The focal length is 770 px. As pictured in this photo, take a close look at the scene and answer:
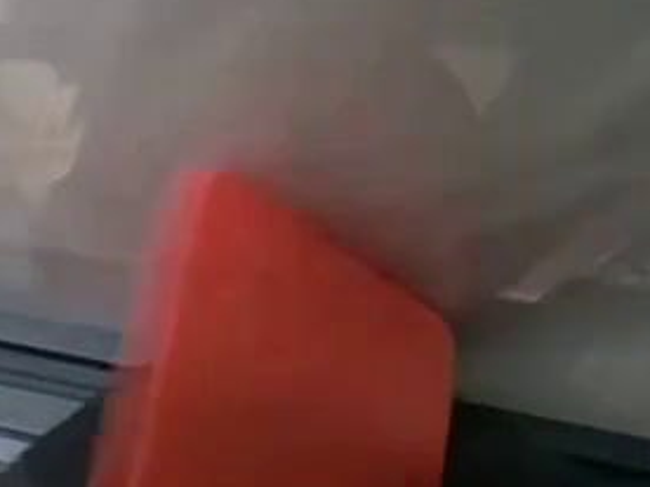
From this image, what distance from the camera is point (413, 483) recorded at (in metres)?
0.086

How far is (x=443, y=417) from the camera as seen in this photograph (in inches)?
3.40

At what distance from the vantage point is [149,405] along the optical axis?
0.069 m

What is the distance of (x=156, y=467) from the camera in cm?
6.8

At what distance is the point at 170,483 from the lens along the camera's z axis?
0.068 meters

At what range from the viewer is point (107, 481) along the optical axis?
2.57 inches
